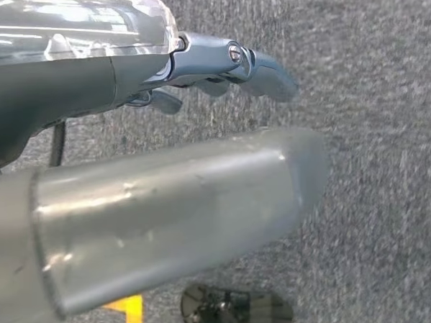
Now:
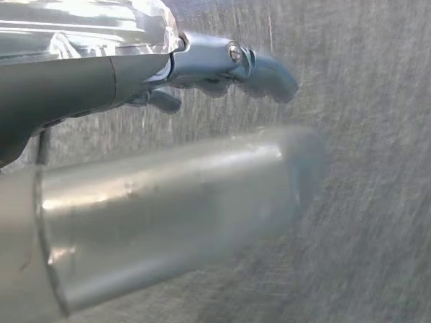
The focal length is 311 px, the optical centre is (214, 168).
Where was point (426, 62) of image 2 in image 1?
out of view
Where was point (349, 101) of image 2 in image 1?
[424, 104]
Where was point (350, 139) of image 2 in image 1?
[420, 146]
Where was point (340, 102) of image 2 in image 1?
[414, 105]
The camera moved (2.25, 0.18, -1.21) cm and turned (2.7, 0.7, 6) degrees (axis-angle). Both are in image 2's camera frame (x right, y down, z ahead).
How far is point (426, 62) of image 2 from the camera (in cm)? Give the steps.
Same point in image 1: out of view, so can't triangulate
Depth ≈ 14.2 cm
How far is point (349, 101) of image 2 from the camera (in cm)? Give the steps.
Same point in image 1: (424, 104)
Lens distortion: small
Without the rotation = (424, 104) rotated by (-2.7, -0.7, -6) degrees = (410, 99)
Parallax in x = 410 - 349 = 61 px
Pixels from centre = 410 - 214 = 196 px
Depth = (focal length · move right - pixels from centre · move ahead) / parallax = (311 · 2.25 - 196 · (-1.21)) / 61 = (699.75 - (-237.16)) / 61 = 936.91 / 61 = 15.4 cm
